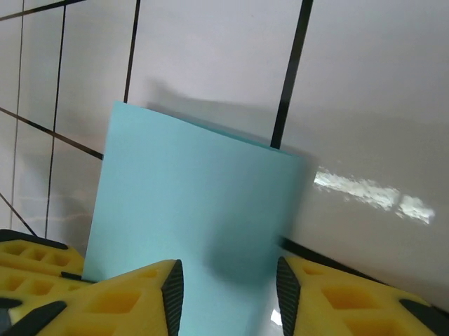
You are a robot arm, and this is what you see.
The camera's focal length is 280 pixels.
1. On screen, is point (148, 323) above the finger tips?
no
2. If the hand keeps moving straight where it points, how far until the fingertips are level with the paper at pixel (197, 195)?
about 2.6 cm
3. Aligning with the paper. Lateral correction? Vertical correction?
1.3 cm left / 1.5 cm up
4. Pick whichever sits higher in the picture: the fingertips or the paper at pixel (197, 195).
the paper at pixel (197, 195)
